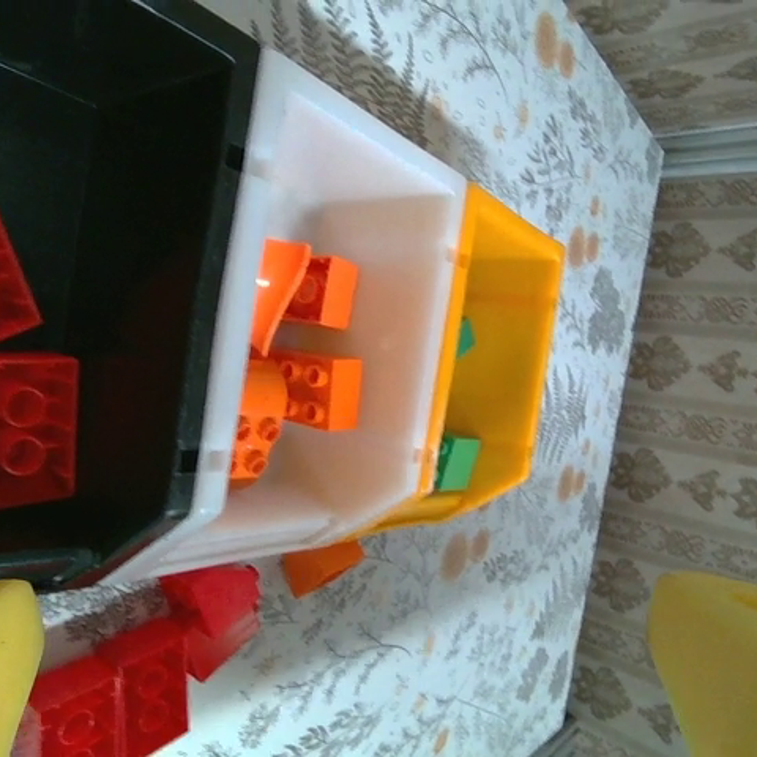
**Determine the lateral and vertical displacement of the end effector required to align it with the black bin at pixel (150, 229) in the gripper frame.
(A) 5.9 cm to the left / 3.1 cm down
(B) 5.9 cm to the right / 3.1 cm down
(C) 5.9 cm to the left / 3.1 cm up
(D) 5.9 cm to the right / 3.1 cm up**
(C) 5.9 cm to the left / 3.1 cm up

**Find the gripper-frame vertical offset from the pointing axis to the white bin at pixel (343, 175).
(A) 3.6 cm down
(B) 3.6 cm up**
(B) 3.6 cm up

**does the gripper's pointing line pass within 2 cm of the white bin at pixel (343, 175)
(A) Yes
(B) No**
(B) No

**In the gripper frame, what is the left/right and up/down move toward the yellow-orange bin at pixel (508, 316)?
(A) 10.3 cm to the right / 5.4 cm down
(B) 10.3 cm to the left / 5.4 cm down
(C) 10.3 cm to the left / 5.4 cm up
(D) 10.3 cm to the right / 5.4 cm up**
(A) 10.3 cm to the right / 5.4 cm down

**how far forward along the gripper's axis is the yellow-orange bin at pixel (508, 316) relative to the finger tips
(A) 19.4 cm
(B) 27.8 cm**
(B) 27.8 cm

